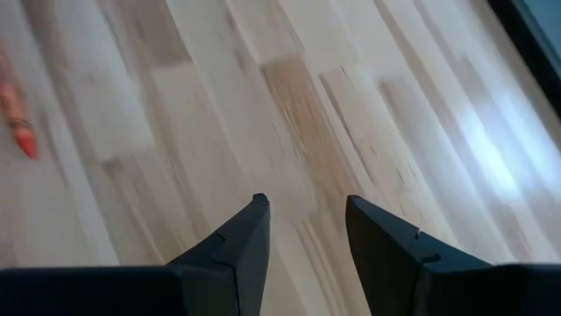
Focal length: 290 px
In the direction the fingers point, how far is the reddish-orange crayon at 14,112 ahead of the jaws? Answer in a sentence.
I'd say 66 mm.

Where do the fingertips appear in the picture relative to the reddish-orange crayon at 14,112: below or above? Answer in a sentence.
In the picture, the fingertips are below the reddish-orange crayon at 14,112.

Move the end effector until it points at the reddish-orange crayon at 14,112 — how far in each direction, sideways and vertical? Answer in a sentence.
I'd say 169 mm to the left and 23 mm up.

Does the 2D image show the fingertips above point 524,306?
Yes.

